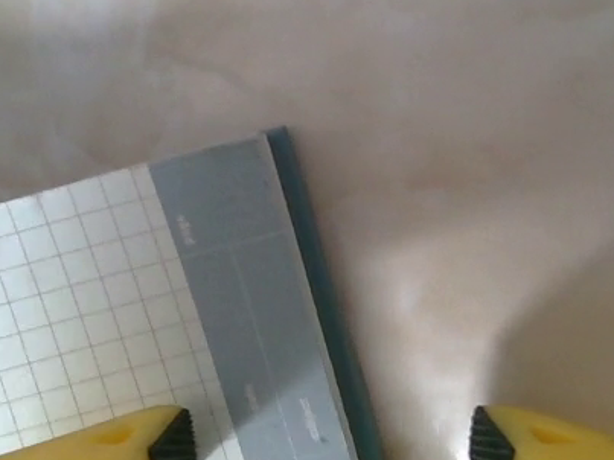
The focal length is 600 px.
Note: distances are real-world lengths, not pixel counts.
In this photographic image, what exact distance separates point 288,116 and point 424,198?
0.027m

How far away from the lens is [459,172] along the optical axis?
0.292ft

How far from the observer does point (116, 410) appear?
112 mm

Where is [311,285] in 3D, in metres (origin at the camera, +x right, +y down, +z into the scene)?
(0.001, 0.010, 0.106)

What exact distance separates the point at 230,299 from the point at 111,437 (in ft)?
0.108

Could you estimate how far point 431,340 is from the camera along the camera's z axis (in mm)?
100

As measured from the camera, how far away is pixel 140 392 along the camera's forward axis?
0.111m

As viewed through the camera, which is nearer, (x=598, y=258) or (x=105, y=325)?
(x=598, y=258)

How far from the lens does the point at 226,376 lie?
108mm

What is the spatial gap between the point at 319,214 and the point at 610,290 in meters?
0.047

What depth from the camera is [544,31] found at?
3.05 inches

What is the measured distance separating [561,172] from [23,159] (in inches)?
4.48

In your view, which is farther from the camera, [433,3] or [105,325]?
[105,325]

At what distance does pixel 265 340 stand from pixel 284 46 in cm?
5.0

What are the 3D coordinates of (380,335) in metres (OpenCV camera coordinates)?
(0.013, 0.018, 0.105)

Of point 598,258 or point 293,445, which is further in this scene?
point 293,445

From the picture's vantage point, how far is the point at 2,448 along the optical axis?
11.4 centimetres

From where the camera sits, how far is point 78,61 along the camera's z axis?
0.119 m

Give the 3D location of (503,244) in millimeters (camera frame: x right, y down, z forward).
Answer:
(30, 2, 89)

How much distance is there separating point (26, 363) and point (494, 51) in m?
0.096

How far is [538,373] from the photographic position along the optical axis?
0.093 meters
